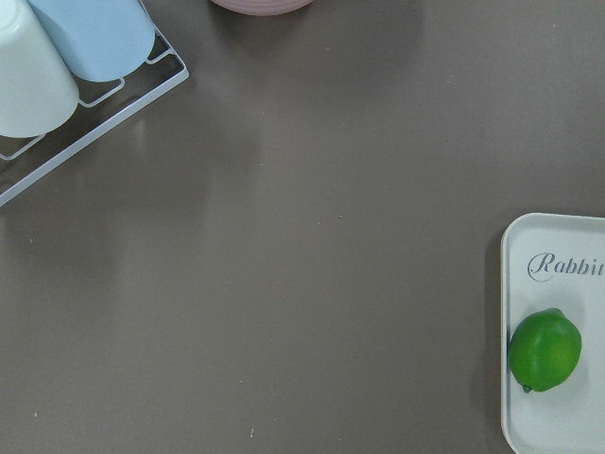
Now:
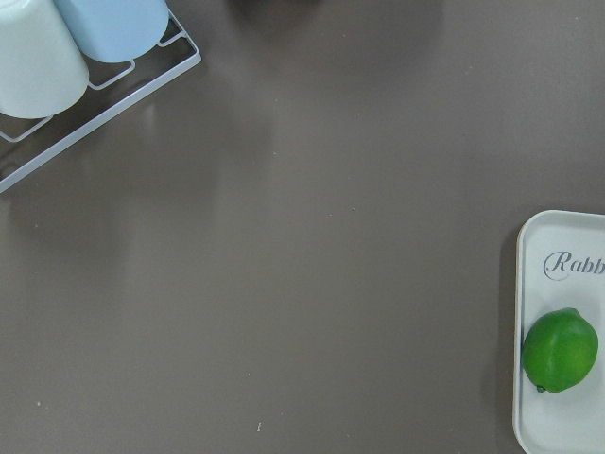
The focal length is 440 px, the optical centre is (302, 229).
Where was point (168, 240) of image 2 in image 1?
[160, 252]
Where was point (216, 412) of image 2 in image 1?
[209, 419]
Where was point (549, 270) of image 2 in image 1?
[533, 271]
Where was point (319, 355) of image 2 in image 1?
[309, 360]
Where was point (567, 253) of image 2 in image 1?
[551, 254]
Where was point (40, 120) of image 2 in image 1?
[33, 138]
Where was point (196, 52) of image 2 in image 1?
[183, 68]
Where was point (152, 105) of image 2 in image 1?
[142, 120]
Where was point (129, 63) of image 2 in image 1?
[118, 81]
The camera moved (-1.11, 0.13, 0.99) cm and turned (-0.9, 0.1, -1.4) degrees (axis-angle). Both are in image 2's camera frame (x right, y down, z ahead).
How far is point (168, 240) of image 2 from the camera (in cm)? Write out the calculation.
Match in image 1: (160, 252)
Lens distortion: small
With the camera's turn undone = (160, 252) rotated by (0.9, -0.1, 1.4) degrees = (159, 242)
Parallax in x = 159 - 168 = -9 px, too small to triangulate
Estimated depth ≈ 39.3 cm
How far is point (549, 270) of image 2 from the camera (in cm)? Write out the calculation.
Match in image 1: (533, 271)
Lens distortion: small
With the camera's turn undone = (533, 271) rotated by (0.9, -0.1, 1.4) degrees = (531, 270)
Parallax in x = 531 - 549 = -18 px
Pixels from centre = 531 - 302 = 229 px
Depth = (focal length * move right - pixels from centre * move ahead) / parallax = (440 * (-1.11) - 229 * 0.99) / (-18) = (-488.4 - 226.71) / (-18) = -715.11 / (-18) = 39.7 cm
